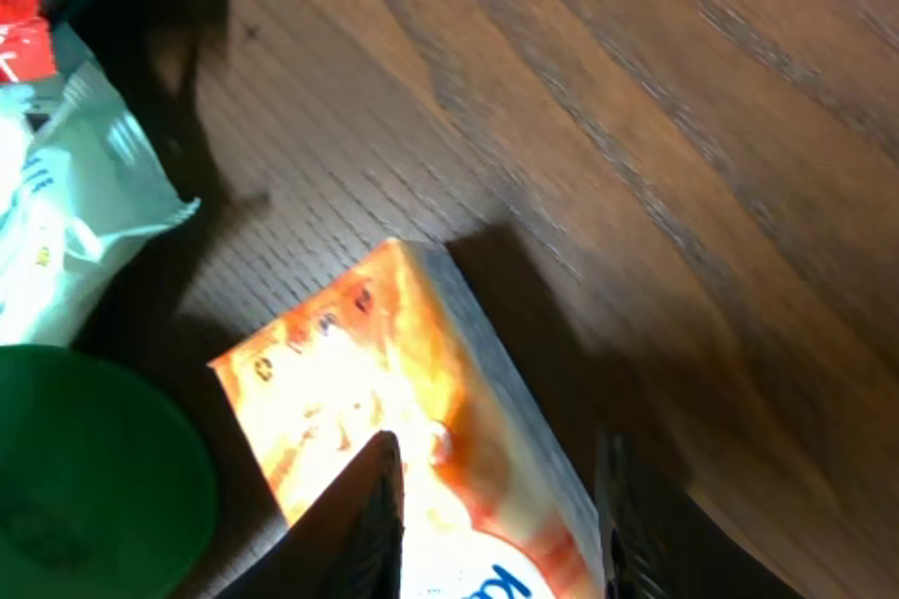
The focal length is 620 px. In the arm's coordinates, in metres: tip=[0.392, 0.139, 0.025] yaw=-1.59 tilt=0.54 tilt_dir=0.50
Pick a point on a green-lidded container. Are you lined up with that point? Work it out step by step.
Green-lidded container: at (51, 488)
Spot straight below the gripper: (499, 465)
Offset right in the picture ≈ -0.089 m
Offset up in the picture ≈ -0.010 m
Picture right, in the arm's axes = (cos(yaw), sin(yaw)) = (cos(-1.59), sin(-1.59)) = (-0.019, -1.000)
Picture up, in the arm's axes = (-sin(yaw), cos(yaw)) = (1.000, -0.019)
Move = offset right × picture right + offset up × picture up = -0.089 × (-0.019, -1.000) + (-0.010) × (1.000, -0.019) = (-0.008, 0.089) m
New position = tip + move = (0.392, 0.139) + (-0.008, 0.089) = (0.384, 0.228) m
Distance to move = √((-0.008)² + 0.089²) = 0.089 m
Lined up (within 0.02 m)? 0.089 ≥ 0.02, so no
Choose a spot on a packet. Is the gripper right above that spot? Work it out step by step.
Packet: at (380, 359)
Spot straight below the gripper: (499, 465)
Offset right in the picture ≈ -0.021 m
Offset up in the picture ≈ 0.018 m
Picture right, in the arm's axes = (cos(yaw), sin(yaw)) = (cos(-1.59), sin(-1.59)) = (-0.019, -1.000)
Picture up, in the arm's axes = (-sin(yaw), cos(yaw)) = (1.000, -0.019)
Move = offset right × picture right + offset up × picture up = -0.021 × (-0.019, -1.000) + 0.018 × (1.000, -0.019) = (0.018, 0.021) m
New position = tip + move = (0.392, 0.139) + (0.018, 0.021) = (0.410, 0.160) m
Distance to move = √(0.018² + 0.021²) = 0.028 m
Lined up (within 0.02 m)? 0.028 ≥ 0.02, so no
